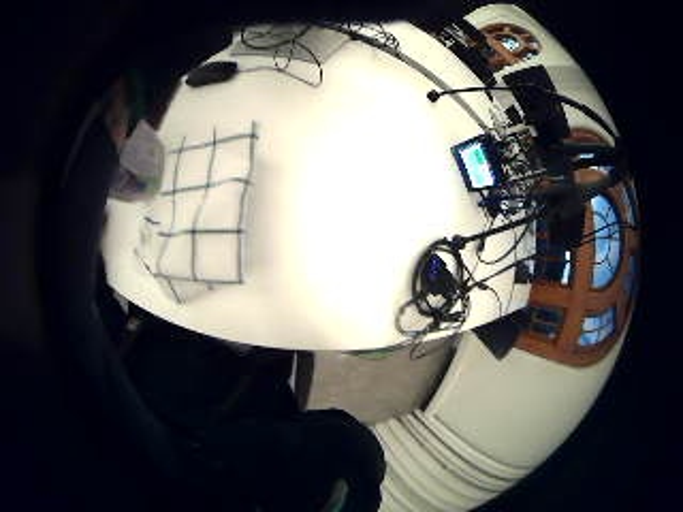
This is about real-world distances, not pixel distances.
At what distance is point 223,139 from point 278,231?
6.72 inches

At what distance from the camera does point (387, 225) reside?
0.270 meters

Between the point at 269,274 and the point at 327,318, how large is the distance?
0.368ft

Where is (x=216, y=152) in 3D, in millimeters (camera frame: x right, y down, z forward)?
(-189, -138, 169)

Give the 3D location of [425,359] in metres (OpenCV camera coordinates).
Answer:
(0.804, 1.149, 1.312)

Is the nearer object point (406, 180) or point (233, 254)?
point (233, 254)

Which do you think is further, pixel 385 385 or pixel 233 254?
pixel 385 385

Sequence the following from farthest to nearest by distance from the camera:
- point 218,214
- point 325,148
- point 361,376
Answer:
point 361,376, point 325,148, point 218,214

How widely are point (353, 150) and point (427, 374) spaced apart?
212.4 centimetres

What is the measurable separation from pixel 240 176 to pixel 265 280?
0.151 m

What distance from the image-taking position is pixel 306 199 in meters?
0.224

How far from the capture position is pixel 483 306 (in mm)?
413

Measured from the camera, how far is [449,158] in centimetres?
33.0

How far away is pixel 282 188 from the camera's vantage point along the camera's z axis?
0.693 feet

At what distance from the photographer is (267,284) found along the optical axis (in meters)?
0.210

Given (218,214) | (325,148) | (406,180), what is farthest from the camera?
(406,180)

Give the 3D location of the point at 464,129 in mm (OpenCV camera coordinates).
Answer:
(383, -384, 366)

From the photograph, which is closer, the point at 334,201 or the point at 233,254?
the point at 233,254

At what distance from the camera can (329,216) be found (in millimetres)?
236

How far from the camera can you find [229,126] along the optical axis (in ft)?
0.565

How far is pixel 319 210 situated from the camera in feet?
0.758

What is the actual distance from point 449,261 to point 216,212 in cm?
45.0

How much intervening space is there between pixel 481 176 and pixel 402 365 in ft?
5.405
